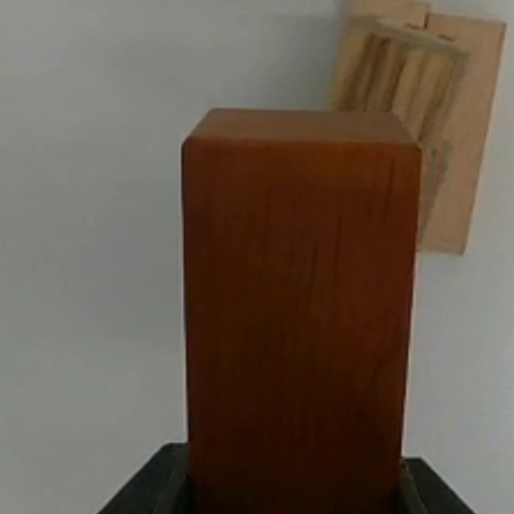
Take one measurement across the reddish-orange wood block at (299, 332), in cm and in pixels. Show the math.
Real size ≈ 2.9 cm
Edge pixels: (187, 332), (409, 332)
Size in the image = 409 - 187 = 222 px
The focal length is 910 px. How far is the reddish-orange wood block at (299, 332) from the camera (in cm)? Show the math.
Distance from the camera = focal length · real size / size in the image = 910 · 2.9 / 222 = 11.9 cm
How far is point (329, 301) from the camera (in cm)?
11.6
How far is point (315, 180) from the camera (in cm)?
11.0
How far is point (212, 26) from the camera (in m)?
0.307
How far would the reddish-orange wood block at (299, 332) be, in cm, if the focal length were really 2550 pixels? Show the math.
Distance from the camera = focal length · real size / size in the image = 2550 · 2.9 / 222 = 33.3 cm
